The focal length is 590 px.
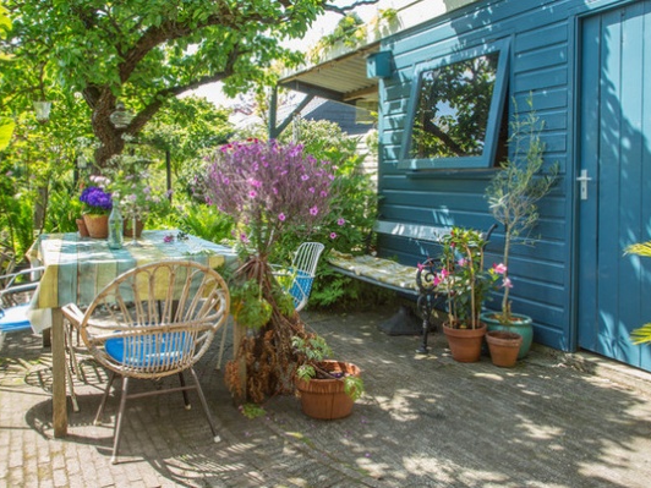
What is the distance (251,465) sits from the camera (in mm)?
2725

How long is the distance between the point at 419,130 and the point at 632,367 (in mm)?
2750

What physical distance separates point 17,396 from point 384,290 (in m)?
3.69

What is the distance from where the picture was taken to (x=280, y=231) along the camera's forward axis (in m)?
3.34

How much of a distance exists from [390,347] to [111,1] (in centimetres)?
422

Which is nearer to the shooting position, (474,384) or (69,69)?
(474,384)

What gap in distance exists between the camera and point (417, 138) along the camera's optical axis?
18.3ft

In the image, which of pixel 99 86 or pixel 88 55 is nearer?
pixel 88 55

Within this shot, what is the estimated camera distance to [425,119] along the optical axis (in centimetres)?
548

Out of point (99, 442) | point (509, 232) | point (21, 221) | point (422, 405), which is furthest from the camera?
point (21, 221)

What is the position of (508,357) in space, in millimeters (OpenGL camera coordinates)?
(1284, -799, -4156)

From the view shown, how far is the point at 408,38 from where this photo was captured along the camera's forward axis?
5939 millimetres

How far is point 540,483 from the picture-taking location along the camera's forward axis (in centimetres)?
256

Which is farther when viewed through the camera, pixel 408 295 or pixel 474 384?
pixel 408 295

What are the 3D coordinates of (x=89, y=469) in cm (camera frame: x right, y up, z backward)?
(-107, -103, -266)

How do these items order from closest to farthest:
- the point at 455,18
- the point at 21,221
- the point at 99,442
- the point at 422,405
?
the point at 99,442 → the point at 422,405 → the point at 455,18 → the point at 21,221

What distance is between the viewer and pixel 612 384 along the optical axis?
3.84m

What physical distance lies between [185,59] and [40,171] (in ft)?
7.89

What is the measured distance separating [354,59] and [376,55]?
3.09 ft

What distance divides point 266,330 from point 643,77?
2.85 metres

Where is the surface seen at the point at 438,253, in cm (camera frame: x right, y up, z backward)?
(106, -9, -553)

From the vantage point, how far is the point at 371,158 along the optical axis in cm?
820

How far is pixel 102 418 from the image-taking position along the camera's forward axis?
3224 millimetres
